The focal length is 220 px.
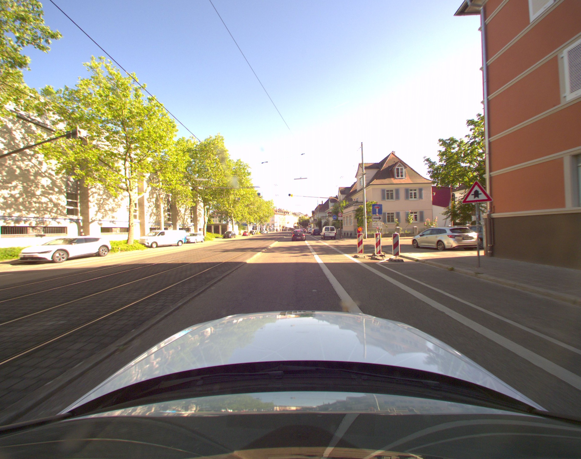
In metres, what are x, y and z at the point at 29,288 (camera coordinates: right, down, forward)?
(-7.01, 1.56, 5.76)

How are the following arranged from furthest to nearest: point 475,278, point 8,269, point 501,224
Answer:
point 8,269 > point 501,224 > point 475,278

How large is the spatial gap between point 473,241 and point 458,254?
2.32m

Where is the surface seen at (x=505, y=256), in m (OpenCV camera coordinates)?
(8.25, 1.09, 8.52)

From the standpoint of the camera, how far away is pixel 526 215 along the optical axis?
7.66 meters

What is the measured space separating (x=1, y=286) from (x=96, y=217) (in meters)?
20.1

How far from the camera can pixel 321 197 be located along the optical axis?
28.6 metres

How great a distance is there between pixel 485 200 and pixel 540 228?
79.9 inches

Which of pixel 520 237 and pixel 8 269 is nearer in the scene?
pixel 520 237

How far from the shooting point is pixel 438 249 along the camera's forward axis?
13.7m

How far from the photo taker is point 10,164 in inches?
616

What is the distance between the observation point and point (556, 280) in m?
5.47

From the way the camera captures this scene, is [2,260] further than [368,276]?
Yes

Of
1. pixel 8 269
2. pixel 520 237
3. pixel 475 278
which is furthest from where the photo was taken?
pixel 8 269

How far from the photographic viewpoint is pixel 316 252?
538 inches

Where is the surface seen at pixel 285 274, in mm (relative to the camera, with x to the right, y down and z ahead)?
(-315, 1529, 7235)

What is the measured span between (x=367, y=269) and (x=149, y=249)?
21771 millimetres

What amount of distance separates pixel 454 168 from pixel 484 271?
1249cm

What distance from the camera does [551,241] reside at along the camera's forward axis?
6945mm

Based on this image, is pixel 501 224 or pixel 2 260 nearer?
pixel 501 224

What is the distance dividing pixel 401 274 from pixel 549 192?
538 cm

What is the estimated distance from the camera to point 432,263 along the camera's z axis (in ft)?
29.1

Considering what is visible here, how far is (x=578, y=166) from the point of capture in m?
6.41
